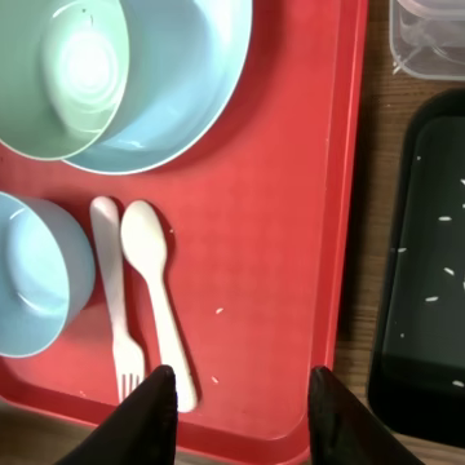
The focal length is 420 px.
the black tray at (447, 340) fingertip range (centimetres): 20.4
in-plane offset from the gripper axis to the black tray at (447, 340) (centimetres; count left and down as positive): [-12.4, 9.4]
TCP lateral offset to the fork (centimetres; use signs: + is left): 8.6
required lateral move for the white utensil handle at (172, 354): left
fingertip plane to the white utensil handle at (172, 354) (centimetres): 16.8
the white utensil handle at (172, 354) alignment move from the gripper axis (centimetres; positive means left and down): [5.1, 13.7]
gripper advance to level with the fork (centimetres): 17.7
